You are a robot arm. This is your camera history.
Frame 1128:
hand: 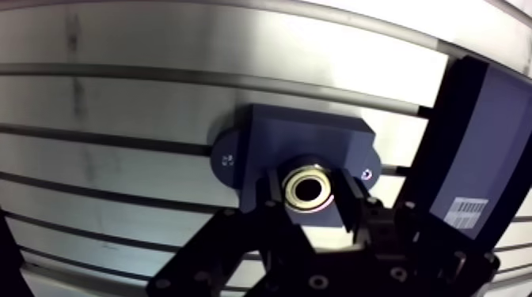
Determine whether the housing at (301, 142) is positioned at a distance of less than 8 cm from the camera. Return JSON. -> {"estimate": false}
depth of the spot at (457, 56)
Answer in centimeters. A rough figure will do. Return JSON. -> {"estimate_cm": 18}
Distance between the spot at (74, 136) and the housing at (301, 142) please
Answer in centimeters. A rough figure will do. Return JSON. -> {"estimate_cm": 16}
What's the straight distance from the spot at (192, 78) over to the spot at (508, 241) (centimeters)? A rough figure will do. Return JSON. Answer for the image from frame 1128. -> {"estimate_cm": 41}
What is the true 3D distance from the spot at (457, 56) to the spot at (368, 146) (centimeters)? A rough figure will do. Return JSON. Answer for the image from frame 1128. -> {"estimate_cm": 10}
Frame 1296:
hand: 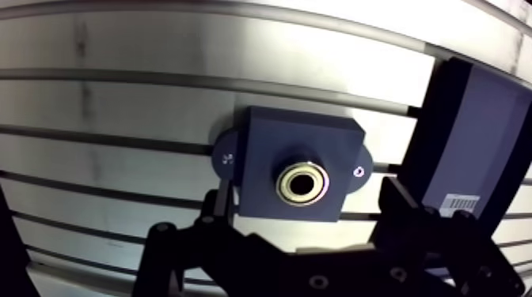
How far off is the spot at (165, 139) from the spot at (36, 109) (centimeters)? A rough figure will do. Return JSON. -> {"estimate_cm": 11}
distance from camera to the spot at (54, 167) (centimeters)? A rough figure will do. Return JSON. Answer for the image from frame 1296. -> {"estimate_cm": 22}
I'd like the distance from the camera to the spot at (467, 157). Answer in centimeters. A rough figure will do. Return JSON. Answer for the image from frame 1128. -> {"estimate_cm": 20}
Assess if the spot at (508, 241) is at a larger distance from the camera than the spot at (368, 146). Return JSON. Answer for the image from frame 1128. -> {"estimate": true}
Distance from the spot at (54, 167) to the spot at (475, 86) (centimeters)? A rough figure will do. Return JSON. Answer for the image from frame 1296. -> {"estimate_cm": 35}
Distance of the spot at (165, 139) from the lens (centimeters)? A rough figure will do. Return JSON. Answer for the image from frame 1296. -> {"estimate_cm": 21}
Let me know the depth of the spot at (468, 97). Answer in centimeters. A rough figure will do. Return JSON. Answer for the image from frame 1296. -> {"estimate_cm": 19}
